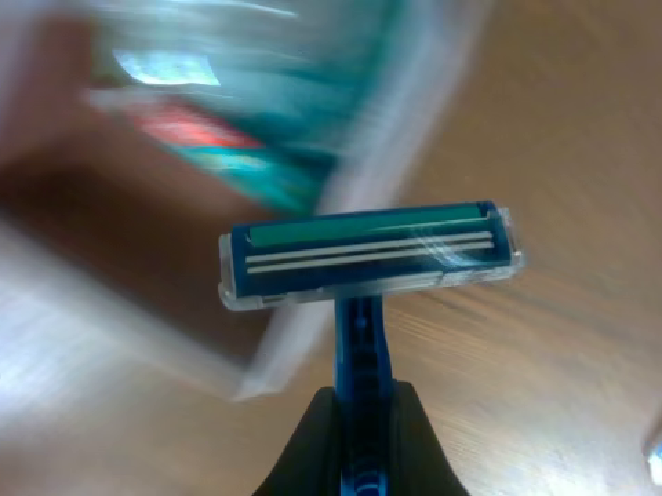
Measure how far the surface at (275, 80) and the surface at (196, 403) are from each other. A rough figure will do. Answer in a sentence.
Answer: From the surface at (275, 80) to the surface at (196, 403) it is 8 inches.
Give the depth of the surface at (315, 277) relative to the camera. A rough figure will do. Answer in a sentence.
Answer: The range from the camera to the surface at (315, 277) is 3 inches.
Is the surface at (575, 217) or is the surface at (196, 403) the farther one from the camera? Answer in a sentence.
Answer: For the surface at (575, 217) versus the surface at (196, 403), the deeper object is the surface at (196, 403).
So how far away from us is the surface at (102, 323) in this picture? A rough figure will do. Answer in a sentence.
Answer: The scene depth at the surface at (102, 323) is 12 inches.
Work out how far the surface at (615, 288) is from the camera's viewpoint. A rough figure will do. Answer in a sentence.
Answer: From where the picture was taken, the surface at (615, 288) is about 9 inches away.
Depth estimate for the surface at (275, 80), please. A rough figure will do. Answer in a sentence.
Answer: The camera is separated from the surface at (275, 80) by 11 inches.
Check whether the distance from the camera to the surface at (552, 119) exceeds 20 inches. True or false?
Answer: False
